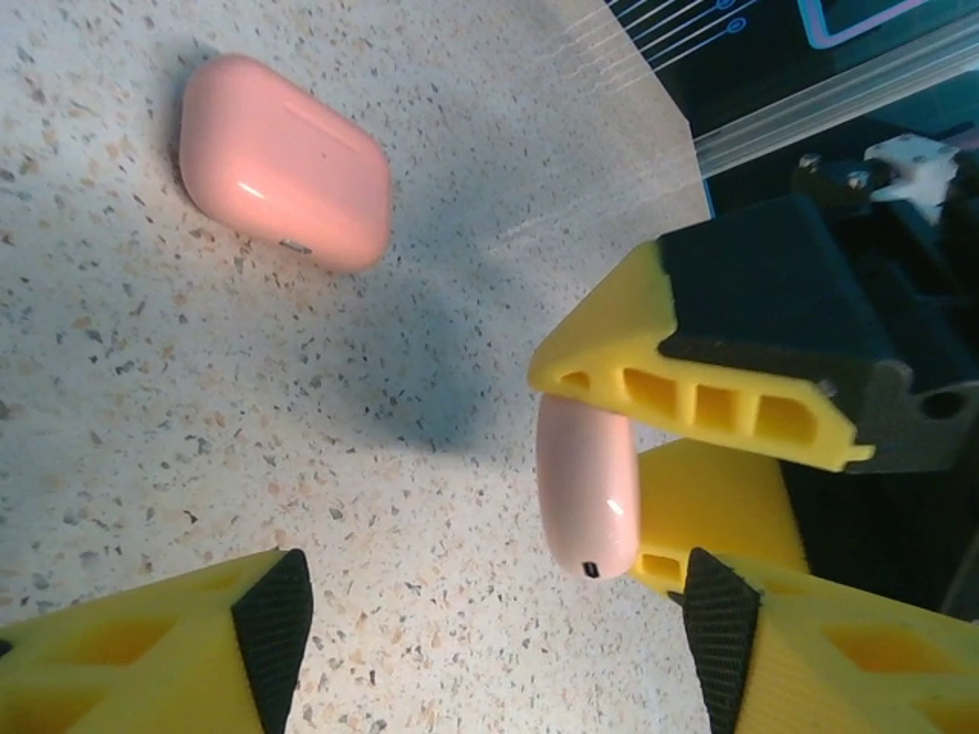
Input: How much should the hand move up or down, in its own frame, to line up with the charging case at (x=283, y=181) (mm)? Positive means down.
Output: -48
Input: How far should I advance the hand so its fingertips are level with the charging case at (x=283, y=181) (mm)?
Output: 77
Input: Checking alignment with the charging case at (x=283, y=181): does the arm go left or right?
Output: left
